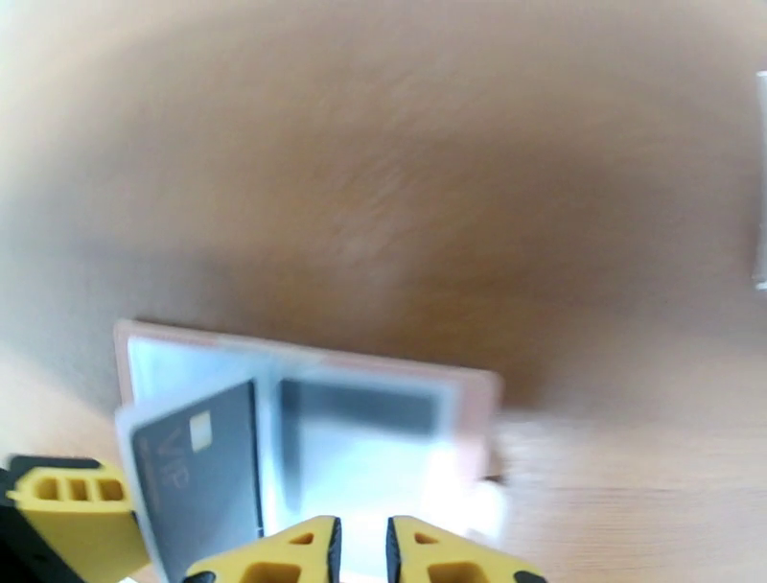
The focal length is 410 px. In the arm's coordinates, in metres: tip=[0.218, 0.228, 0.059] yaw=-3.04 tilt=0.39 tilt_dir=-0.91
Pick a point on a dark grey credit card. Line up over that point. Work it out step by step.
Dark grey credit card: pixel (179, 460)
Spot straight below the gripper: (411, 442)
Gap right in the image ≈ -0.057 m
Gap up in the image ≈ 0.009 m (as if seen from straight overhead; perspective puts the point's pixel below the landing spot)
Image right, in the arm's axes = (cos(yaw), sin(yaw)) = (cos(-3.04), sin(-3.04)) = (-0.995, -0.101)
Image up, in the arm's axes = (-sin(yaw), cos(yaw)) = (0.101, -0.995)
Move = gap right × image right + gap up × image up = -0.057 × (-0.995, -0.101) + 0.009 × (0.101, -0.995) = (0.058, -0.003) m
Goal = tip + move = (0.218, 0.228) + (0.058, -0.003) = (0.276, 0.225) m
Length of the move = √(0.058² + (-0.003)²) = 0.058 m
Lined up already (within 0.02 m)? 0.058 ≥ 0.02, so no
